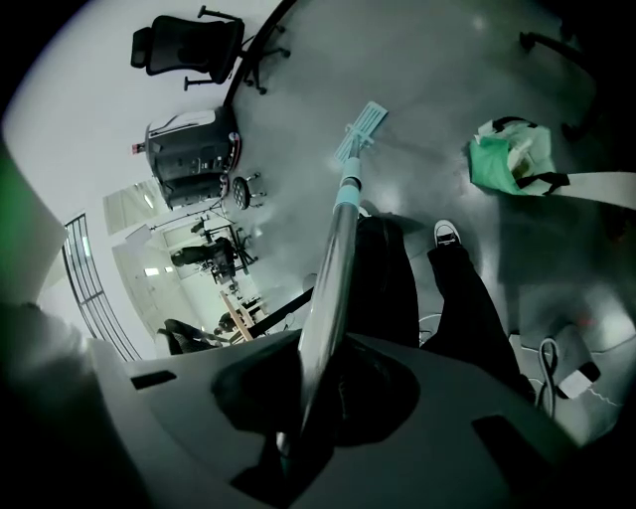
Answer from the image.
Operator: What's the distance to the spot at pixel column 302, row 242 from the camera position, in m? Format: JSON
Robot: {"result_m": 1.27}
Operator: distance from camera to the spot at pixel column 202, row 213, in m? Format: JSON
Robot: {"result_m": 2.23}
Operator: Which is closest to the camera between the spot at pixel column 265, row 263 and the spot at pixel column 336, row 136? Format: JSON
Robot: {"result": "spot at pixel column 336, row 136"}
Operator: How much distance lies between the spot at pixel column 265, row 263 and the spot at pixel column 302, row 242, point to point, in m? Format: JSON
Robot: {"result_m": 1.06}
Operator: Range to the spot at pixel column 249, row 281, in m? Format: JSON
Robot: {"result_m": 3.33}
